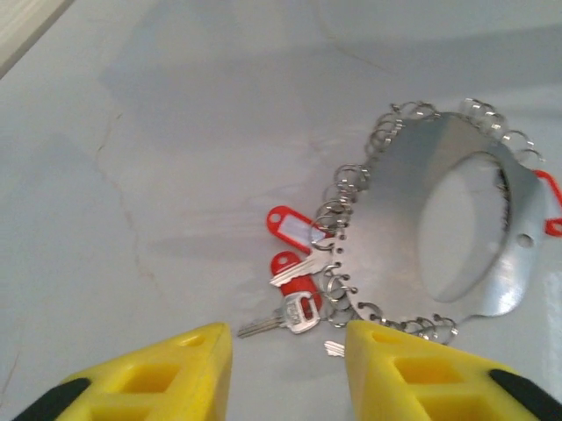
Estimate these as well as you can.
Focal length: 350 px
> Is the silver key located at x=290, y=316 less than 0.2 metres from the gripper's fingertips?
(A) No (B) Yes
B
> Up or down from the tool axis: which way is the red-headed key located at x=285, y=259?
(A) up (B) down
B
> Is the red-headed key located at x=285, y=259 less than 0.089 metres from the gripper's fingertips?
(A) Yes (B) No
B
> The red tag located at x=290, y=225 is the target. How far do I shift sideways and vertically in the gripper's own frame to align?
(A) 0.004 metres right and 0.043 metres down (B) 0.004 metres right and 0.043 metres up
A
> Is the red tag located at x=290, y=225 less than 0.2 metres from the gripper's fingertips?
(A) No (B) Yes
B
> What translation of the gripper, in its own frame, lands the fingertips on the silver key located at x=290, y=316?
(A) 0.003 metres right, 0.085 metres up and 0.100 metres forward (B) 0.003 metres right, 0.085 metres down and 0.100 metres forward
B
